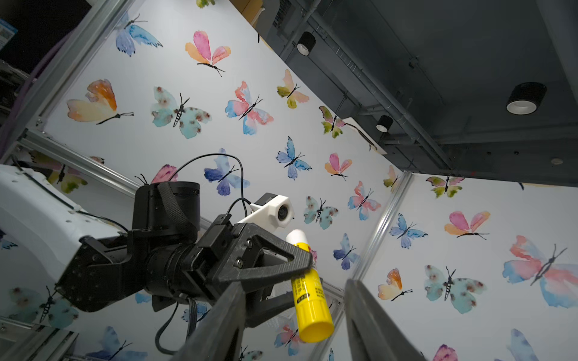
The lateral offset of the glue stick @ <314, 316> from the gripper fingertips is 1.5 centimeters right.
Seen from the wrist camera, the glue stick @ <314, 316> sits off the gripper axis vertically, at 4.9 centimeters down.
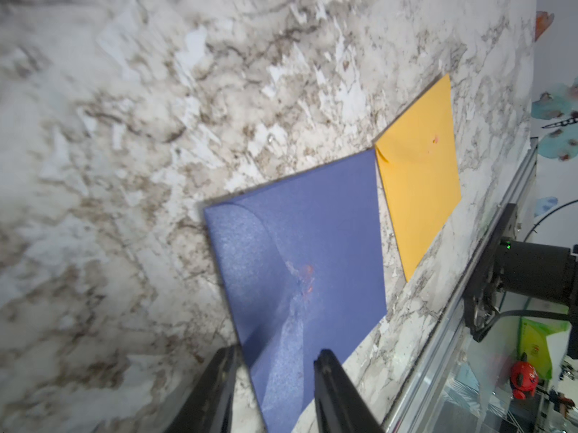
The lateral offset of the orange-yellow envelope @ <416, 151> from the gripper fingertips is 10.4 centimeters right.
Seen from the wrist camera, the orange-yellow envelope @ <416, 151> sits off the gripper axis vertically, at 5.1 centimeters up.
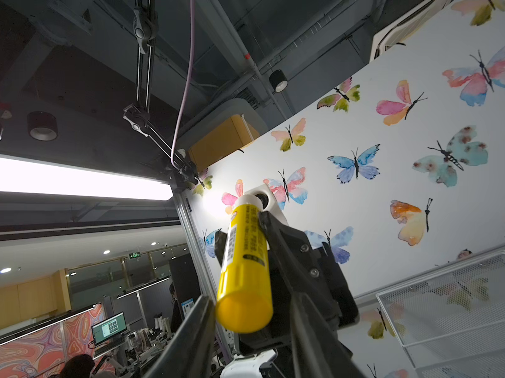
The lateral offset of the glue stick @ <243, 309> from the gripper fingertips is 0.3 centimeters left.
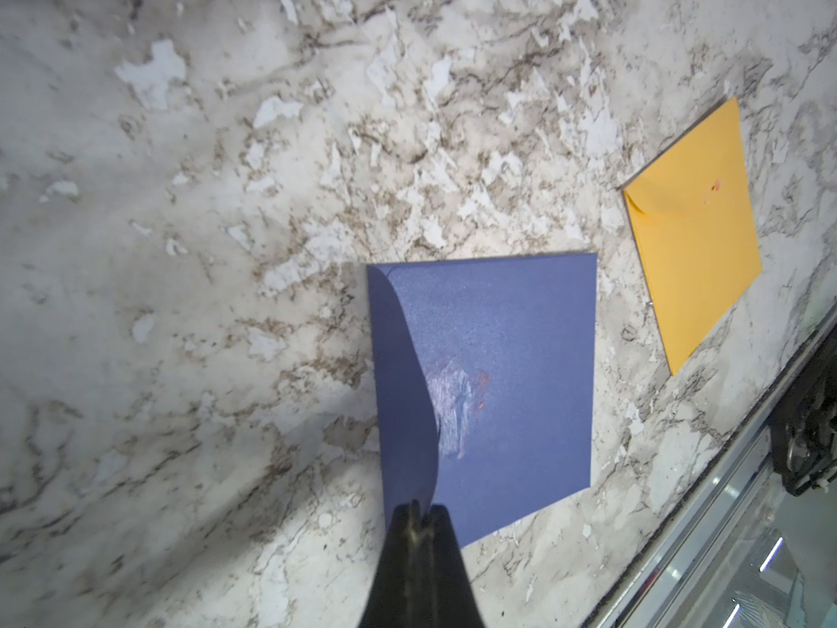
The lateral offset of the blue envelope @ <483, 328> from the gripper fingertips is 2.7 centimeters right.
